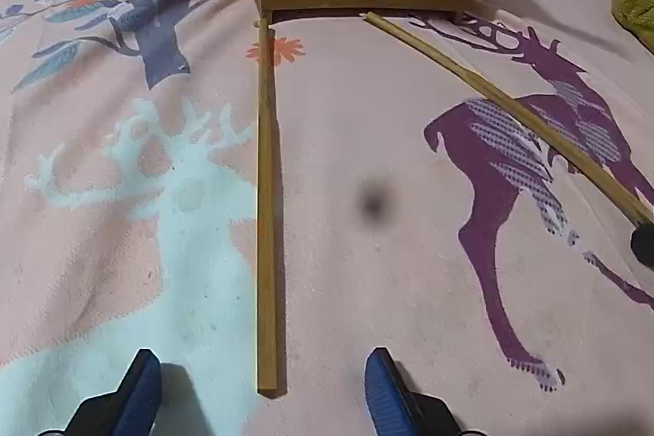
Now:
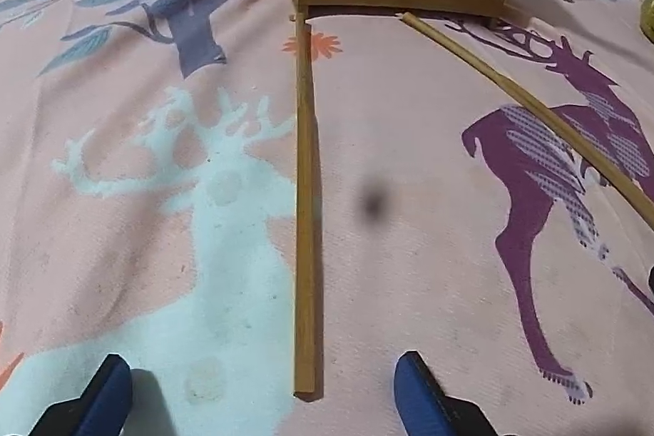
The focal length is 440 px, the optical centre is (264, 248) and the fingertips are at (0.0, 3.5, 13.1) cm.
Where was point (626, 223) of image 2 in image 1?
[596, 209]
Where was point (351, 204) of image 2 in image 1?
[313, 204]
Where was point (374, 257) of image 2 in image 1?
[336, 255]
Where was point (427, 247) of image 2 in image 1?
[390, 242]
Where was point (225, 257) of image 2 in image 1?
[190, 261]
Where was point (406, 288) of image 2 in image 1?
[369, 284]
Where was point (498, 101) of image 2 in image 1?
[462, 95]
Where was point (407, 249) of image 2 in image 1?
[370, 245]
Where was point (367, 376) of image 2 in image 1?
[332, 372]
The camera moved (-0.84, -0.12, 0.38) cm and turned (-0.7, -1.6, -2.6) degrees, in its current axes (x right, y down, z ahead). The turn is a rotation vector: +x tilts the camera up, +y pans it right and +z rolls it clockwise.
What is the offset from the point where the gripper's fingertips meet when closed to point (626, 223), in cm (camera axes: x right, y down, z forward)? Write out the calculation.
Same point in image 1: (596, 209)
Lens distortion: too large to triangulate
Depth by eye ≈ 14.9 cm
Right of the camera ≈ 16.4 cm
Down from the camera ≈ -1.1 cm
From the fingertips = (right, down, depth) − fingertips = (16.4, -1.1, 14.9) − (0.0, 3.5, 13.1) = (16.4, -4.6, 1.8) cm
Between the fingers? no
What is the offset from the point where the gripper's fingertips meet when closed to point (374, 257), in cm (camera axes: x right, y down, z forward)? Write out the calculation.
Same point in image 1: (336, 255)
Lens distortion: too large to triangulate
Depth by eye ≈ 14.2 cm
Right of the camera = (x − centre x) × depth ÷ focal length = (374 − 264) × 14.2 ÷ 440 = 3.5 cm
Down from the camera = (y − centre y) × depth ÷ focal length = (257 − 248) × 14.2 ÷ 440 = 0.3 cm
From the fingertips = (right, down, depth) − fingertips = (3.5, 0.3, 14.2) − (0.0, 3.5, 13.1) = (3.5, -3.2, 1.1) cm
Between the fingers? no
